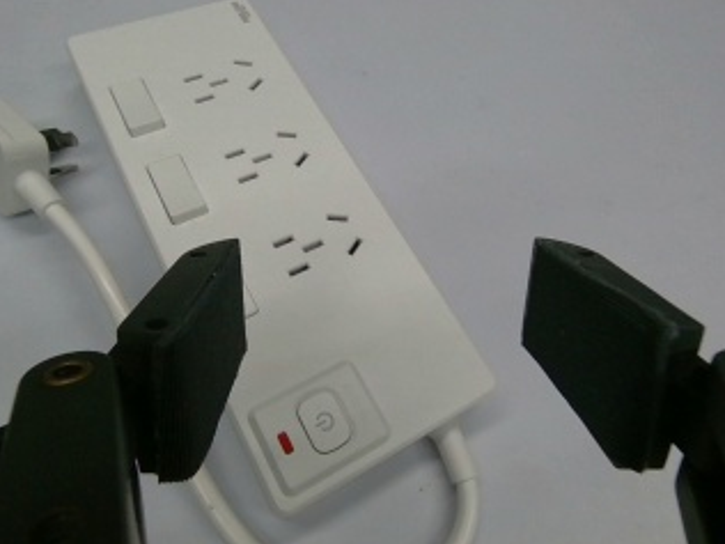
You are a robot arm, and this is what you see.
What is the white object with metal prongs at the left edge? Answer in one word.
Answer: Plug
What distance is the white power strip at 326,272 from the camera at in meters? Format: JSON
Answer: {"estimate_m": 0.182}
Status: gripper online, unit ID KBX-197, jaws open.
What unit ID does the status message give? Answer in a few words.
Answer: KBX-197
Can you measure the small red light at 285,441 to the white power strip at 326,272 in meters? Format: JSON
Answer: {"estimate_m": 0.061}
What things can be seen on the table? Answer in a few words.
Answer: A power strip, its cable and a plug
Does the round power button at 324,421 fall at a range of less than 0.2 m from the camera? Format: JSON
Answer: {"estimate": true}
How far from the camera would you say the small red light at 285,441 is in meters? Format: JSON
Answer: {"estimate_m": 0.153}
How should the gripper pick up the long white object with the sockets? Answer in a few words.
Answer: Grip its sides, avoiding the switches
